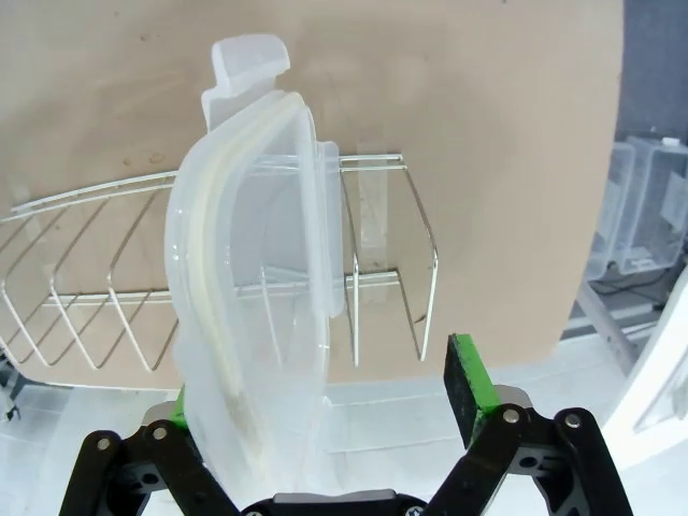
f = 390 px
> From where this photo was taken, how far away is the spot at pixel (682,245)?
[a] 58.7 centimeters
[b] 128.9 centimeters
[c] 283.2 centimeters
[b] 128.9 centimeters
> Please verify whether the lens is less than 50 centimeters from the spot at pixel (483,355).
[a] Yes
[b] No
[a] Yes
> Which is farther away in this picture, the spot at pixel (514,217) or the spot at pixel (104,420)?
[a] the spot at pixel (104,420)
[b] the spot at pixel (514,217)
[a] the spot at pixel (104,420)
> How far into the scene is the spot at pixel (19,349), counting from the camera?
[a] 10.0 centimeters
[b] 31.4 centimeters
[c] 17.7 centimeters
[b] 31.4 centimeters
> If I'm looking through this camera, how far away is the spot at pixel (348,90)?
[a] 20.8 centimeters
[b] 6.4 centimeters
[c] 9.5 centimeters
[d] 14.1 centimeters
[a] 20.8 centimeters
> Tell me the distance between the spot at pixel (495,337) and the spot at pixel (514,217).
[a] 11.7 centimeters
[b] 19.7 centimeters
[a] 11.7 centimeters
